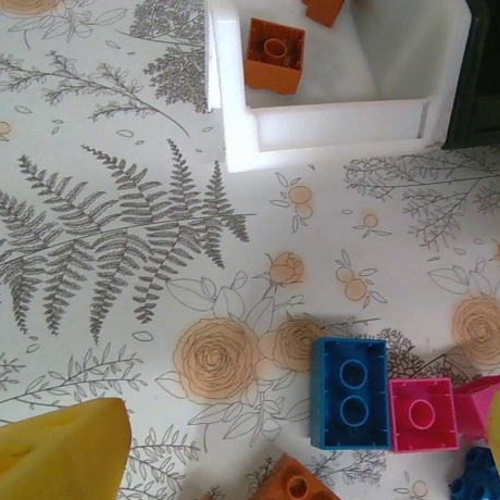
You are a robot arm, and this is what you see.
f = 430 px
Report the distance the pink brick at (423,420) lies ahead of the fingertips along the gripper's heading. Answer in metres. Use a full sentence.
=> The axial distance from the jaws to the pink brick at (423,420) is 0.07 metres.
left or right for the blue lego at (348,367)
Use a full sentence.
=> In the photo, the blue lego at (348,367) is found to the right of the gripper.
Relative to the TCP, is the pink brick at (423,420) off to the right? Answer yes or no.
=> yes
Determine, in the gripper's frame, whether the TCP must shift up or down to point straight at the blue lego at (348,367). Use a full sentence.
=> In the gripper's frame, pointing straight at the blue lego at (348,367) requires the gripper to move down.
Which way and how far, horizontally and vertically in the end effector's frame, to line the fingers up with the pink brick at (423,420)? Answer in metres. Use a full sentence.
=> The alignment correction needed for the pink brick at (423,420) in the gripper's frame is 0.05 metres to the right and 0.08 metres down.
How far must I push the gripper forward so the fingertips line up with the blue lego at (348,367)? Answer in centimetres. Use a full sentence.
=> The forward offset of the blue lego at (348,367) from the gripper's fingertips along the gripper's pointing direction is 9 centimetres.
